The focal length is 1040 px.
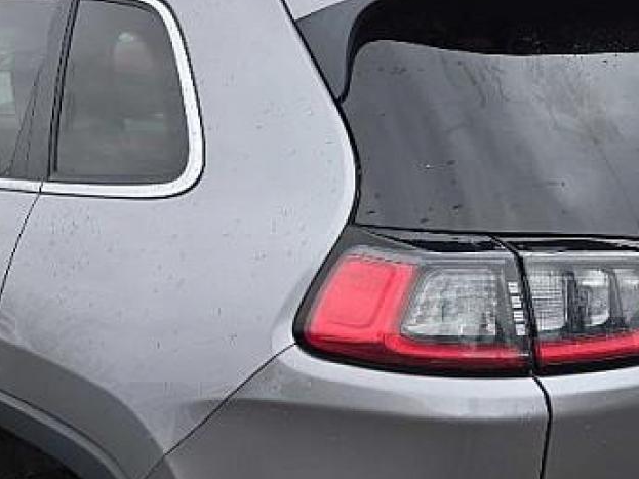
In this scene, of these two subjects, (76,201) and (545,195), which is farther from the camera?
(76,201)

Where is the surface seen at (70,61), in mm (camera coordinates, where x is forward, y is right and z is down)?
(2244, -527, -373)

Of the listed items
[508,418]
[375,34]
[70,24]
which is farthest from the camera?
[70,24]

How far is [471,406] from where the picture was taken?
1.40 m

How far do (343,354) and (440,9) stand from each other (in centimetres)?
61

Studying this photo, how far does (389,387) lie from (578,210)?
406 millimetres

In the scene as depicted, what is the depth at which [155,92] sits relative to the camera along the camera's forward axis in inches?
77.9

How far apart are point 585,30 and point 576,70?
0.35 ft

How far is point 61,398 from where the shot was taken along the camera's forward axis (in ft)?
6.13

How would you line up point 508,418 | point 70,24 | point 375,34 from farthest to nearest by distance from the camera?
point 70,24
point 375,34
point 508,418

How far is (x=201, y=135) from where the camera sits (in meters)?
1.83

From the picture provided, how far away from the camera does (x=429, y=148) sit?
5.22 feet

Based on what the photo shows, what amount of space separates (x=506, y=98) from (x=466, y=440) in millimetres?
570

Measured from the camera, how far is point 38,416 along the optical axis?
194 centimetres

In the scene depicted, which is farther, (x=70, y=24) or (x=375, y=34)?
(x=70, y=24)

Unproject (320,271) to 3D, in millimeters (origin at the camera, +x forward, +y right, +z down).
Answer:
(1523, 2, 48)

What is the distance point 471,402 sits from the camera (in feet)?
4.59

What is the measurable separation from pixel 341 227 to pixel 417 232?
4.5 inches

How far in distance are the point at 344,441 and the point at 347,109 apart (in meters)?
0.52

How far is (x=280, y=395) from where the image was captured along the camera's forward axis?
4.90 feet

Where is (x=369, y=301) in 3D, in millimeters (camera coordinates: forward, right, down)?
(1482, 72, 89)

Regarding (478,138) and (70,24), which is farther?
(70,24)

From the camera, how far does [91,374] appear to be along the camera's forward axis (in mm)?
1781
